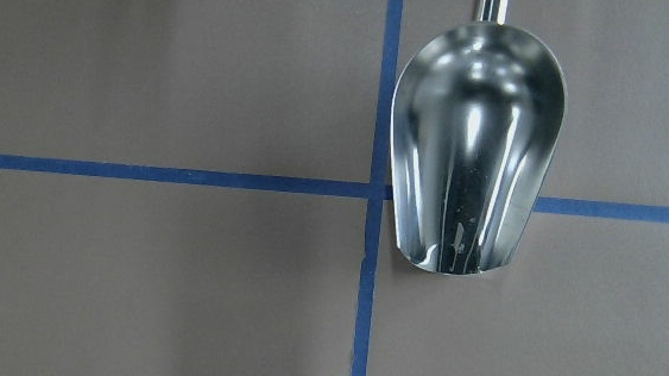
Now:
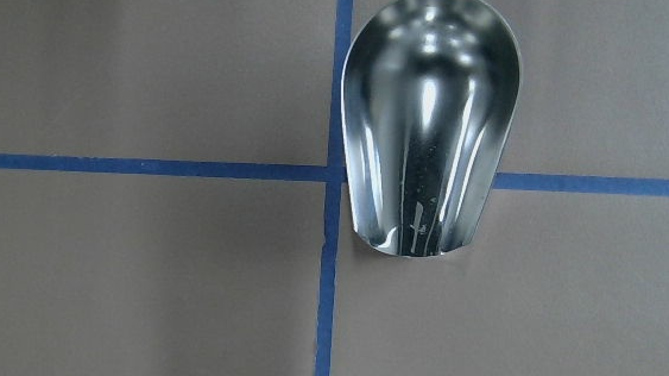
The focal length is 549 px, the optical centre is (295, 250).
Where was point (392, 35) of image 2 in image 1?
[441, 61]
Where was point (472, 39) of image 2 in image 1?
[518, 69]
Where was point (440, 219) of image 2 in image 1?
[480, 239]
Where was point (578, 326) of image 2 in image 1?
[608, 347]
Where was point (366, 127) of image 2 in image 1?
[413, 148]
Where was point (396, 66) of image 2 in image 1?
[443, 90]
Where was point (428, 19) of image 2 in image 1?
[476, 48]
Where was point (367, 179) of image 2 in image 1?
[412, 197]
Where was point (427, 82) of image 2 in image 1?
[472, 108]
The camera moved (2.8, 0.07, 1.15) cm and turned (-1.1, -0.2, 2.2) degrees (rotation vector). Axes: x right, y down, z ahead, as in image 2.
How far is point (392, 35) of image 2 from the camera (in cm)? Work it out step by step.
Match in image 1: (441, 61)
Lens distortion: small
Without the rotation = (441, 61) rotated by (1.1, 0.2, -2.2) degrees = (436, 43)
Disparity in x = 436 - 392 = 44 px
Pixels from centre = 436 - 295 = 141 px
Depth = (focal length · move right - pixels from centre · move ahead) / disparity = (549 · 2.8 - 141 · 1.15) / 44 = (1537.2 - 162.15) / 44 = 1375.05 / 44 = 31.3 cm
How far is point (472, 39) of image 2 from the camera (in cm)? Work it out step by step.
Match in image 1: (518, 69)
Lens distortion: small
Without the rotation = (518, 69) rotated by (1.1, 0.2, -2.2) degrees = (514, 48)
Disparity in x = 514 - 472 = 42 px
Pixels from centre = 514 - 295 = 219 px
Depth = (focal length · move right - pixels from centre · move ahead) / disparity = (549 · 2.8 - 219 · 1.15) / 42 = (1537.2 - 251.85) / 42 = 1285.35 / 42 = 30.6 cm
